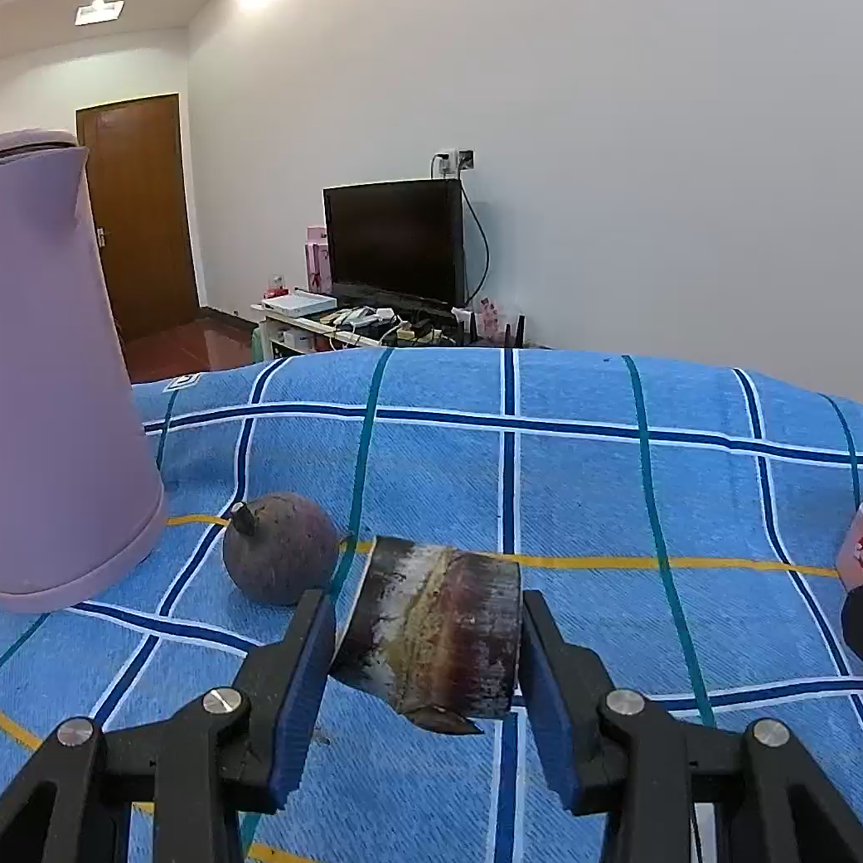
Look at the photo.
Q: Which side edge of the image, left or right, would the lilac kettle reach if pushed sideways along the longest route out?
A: right
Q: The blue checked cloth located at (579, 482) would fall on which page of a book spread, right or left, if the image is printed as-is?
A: right
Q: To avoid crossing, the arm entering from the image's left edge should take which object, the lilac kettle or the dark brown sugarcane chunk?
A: the lilac kettle
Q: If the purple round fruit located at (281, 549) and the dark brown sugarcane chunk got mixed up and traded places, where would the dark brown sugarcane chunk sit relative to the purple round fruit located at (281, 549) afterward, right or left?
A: left
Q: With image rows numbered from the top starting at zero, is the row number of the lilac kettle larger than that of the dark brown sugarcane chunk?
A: no
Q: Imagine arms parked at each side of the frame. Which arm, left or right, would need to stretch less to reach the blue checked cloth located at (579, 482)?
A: right
